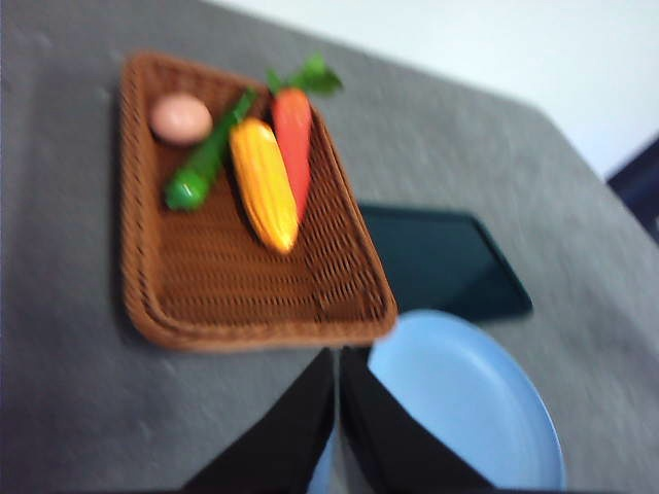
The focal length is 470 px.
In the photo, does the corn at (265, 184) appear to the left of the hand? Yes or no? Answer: yes
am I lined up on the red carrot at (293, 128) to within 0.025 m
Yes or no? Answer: no
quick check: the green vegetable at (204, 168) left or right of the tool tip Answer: left
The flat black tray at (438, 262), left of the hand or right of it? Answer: right
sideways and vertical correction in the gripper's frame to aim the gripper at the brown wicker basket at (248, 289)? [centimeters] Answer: 7.3 cm to the left and 9.4 cm down
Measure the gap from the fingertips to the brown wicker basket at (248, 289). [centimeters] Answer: 26.7 cm
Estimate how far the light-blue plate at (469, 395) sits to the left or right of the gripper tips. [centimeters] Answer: 12.1 cm to the right
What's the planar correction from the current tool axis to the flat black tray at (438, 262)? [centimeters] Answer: 11.6 cm to the right and 13.5 cm down
